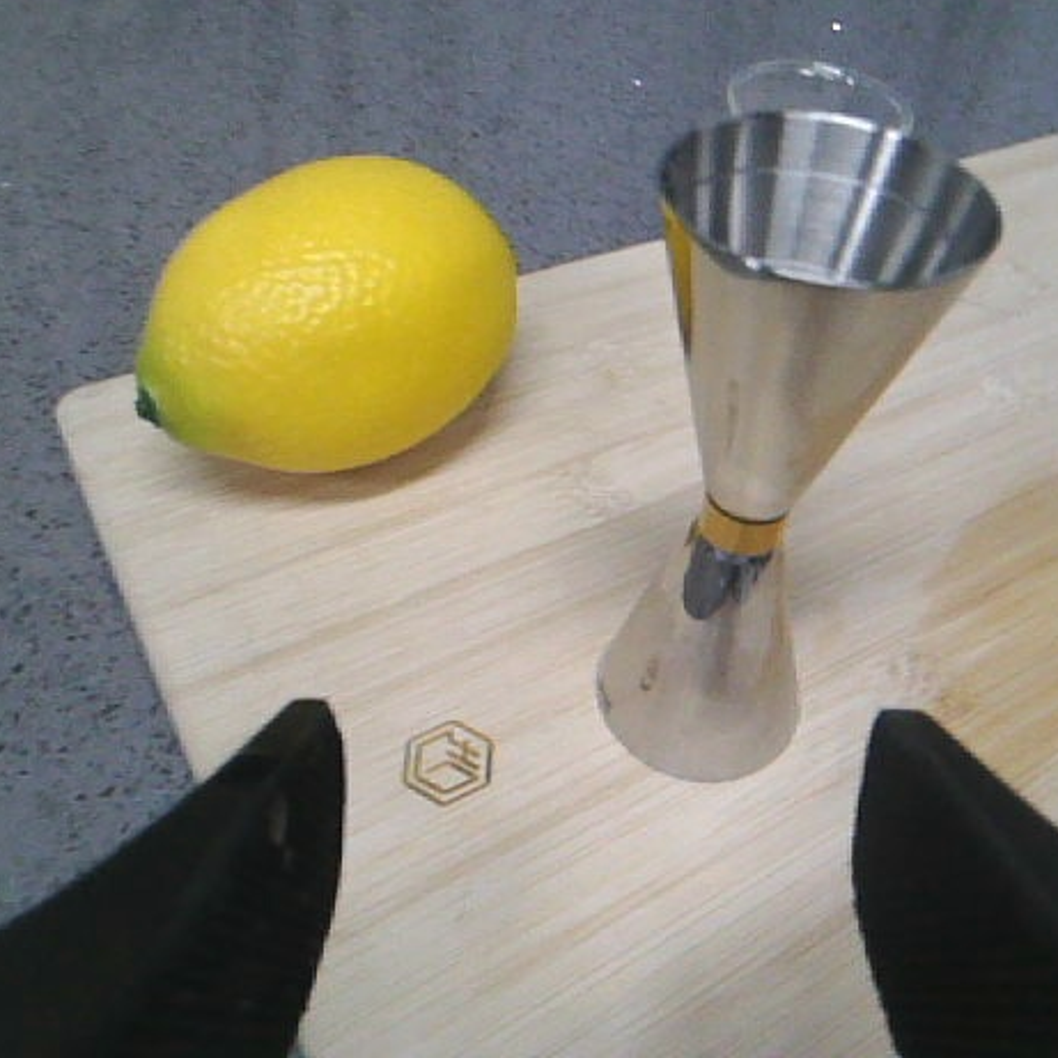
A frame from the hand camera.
Q: With x set to the lemon's center column, would img[:, x:] contain the jigger's center?
A: Yes.
Q: Which side should I shove the lemon from, left or right, so it slides out of the frame across the closer side edge?
A: Right.
